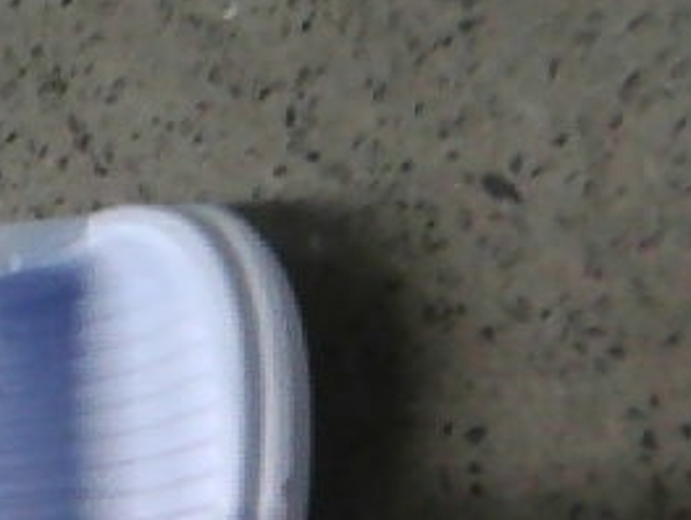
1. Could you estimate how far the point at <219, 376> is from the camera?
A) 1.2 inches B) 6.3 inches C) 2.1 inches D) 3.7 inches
B)
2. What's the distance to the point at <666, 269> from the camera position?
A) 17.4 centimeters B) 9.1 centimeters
A)
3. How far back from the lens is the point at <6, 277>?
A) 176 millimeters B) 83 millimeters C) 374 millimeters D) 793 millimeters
A)
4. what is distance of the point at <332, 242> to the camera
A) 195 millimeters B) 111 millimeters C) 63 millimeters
A)
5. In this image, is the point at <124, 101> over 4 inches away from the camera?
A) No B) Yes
B)
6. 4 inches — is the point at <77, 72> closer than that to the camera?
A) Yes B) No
B)
